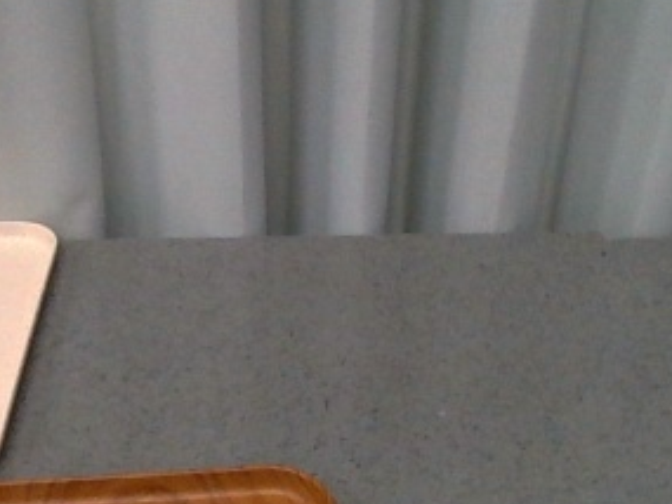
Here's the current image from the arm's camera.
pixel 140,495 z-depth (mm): 472
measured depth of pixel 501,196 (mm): 726
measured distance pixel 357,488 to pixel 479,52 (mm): 334
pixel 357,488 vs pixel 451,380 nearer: pixel 357,488
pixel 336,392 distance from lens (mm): 559
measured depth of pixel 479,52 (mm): 675
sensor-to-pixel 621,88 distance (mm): 716
